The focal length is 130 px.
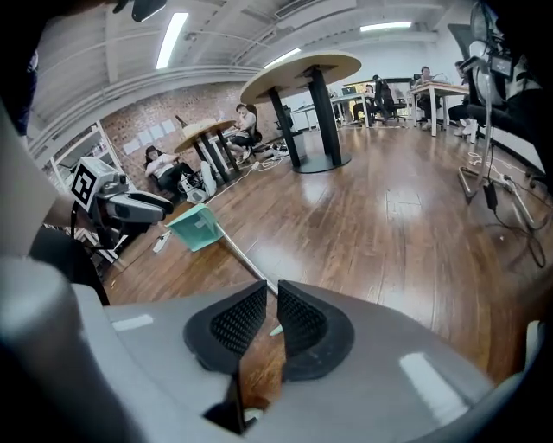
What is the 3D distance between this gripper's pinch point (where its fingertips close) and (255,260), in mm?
422

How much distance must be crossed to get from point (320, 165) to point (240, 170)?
4.566 feet

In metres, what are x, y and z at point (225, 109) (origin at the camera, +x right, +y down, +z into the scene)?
(-1.389, -3.042, 2.865)

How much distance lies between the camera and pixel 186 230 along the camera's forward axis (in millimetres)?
608

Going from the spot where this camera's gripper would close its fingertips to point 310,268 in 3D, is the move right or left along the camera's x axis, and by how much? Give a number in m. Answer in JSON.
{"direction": "right", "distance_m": 0.123}

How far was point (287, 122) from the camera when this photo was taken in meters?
0.974

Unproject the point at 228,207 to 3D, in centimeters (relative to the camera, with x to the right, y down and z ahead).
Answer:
(-37.6, -9.1, 101.6)

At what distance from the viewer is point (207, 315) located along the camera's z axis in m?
0.062

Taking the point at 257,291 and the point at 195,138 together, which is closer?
the point at 257,291

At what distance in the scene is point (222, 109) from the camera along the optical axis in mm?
2806

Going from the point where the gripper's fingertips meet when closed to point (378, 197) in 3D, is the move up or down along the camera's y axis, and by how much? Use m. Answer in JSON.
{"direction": "up", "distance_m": 0.152}

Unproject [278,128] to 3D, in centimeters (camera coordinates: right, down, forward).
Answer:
(14.2, -338.4, 431.7)

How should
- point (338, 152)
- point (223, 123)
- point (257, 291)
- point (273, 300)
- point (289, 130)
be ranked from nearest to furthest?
point (257, 291), point (273, 300), point (338, 152), point (289, 130), point (223, 123)

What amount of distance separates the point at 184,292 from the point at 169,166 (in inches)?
91.42

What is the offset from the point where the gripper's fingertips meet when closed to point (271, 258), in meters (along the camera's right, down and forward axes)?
(-0.005, 0.100, 0.381)

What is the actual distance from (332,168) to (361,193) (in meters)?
0.420

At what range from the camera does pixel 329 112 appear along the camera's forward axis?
0.712 metres

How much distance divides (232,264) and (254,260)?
0.102 m

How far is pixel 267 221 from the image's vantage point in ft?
2.236

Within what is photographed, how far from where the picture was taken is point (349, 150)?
1.160m

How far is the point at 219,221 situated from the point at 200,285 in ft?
1.555

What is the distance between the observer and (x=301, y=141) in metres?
1.374

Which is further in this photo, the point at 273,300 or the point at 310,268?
the point at 310,268

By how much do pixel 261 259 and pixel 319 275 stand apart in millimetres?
232

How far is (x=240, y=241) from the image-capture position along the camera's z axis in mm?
627

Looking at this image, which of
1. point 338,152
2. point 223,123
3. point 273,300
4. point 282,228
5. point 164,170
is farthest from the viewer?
point 164,170

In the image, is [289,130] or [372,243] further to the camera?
[289,130]
